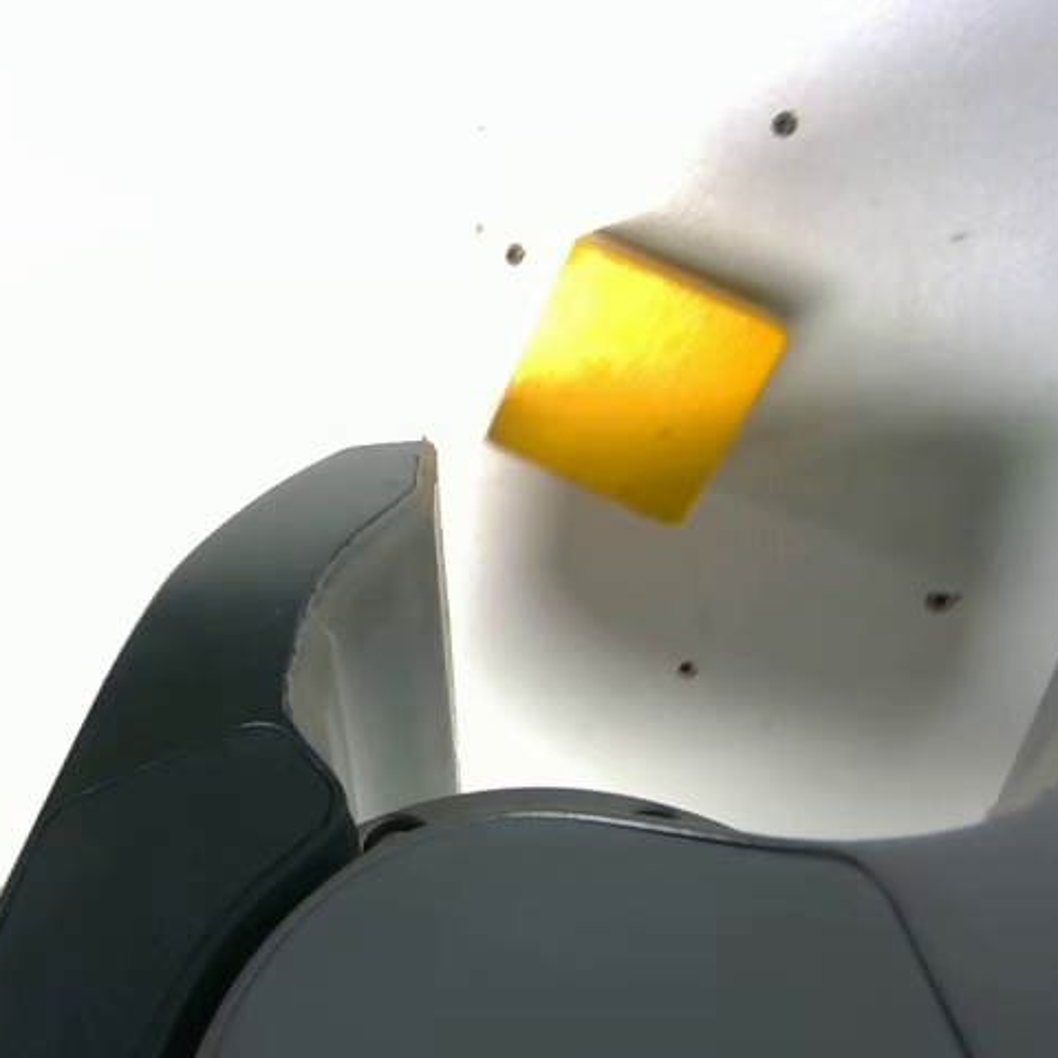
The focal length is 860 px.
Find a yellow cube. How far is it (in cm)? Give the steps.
Pixel: (638, 378)
Edge pixels: (532, 323), (741, 423)
Size in pixels = √((741 - 532)² + (423 - 323)²) = 232 px
Actual size ≈ 4.0 cm
Depth = focal length · actual size / size in pixels = 860 · 4.0 / 232 = 14.8 cm
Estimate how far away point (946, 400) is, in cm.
17.3
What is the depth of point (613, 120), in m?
0.172
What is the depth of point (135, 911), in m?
0.062
